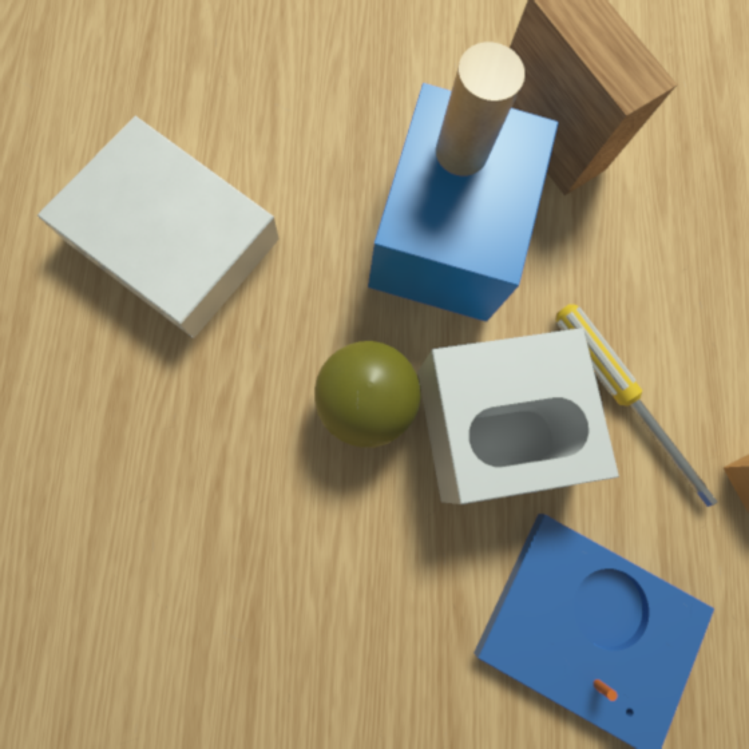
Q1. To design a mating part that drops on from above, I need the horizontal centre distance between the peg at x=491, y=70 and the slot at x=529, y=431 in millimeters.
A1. 149

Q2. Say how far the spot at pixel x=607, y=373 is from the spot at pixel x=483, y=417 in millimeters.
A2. 77

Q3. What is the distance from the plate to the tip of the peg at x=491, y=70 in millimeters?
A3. 58

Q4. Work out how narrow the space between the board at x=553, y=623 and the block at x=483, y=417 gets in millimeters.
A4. 15

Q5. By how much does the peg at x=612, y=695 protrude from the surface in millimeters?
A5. 16

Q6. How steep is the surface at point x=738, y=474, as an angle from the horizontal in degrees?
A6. 89

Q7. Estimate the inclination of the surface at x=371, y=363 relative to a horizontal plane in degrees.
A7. 24

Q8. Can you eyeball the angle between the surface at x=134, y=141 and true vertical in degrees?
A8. 90

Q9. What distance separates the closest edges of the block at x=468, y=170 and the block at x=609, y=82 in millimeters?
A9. 19

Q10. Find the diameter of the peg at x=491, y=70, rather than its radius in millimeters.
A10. 28

